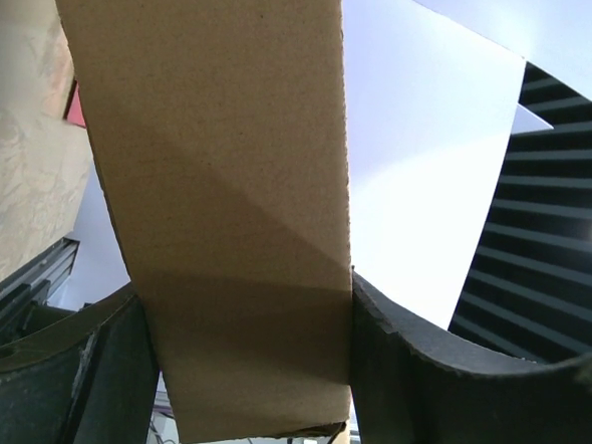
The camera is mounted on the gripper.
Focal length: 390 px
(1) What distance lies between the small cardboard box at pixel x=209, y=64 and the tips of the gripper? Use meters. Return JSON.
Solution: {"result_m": 0.085}
